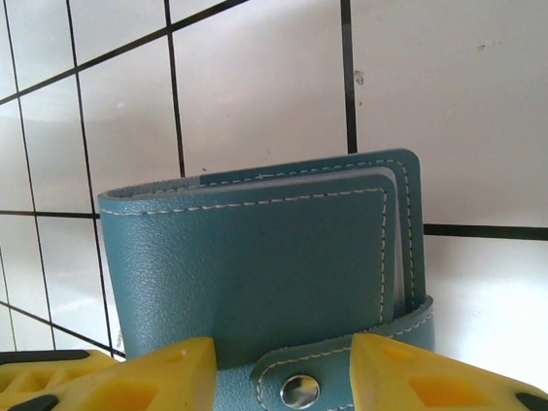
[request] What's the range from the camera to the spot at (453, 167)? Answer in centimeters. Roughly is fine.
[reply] 13
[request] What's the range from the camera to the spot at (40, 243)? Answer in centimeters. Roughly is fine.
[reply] 33
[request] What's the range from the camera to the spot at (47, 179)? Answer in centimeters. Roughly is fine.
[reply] 31
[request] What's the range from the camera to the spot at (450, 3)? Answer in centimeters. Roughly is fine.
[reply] 12
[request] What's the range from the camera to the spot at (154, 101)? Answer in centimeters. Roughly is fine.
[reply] 21
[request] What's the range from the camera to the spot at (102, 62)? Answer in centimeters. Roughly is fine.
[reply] 24
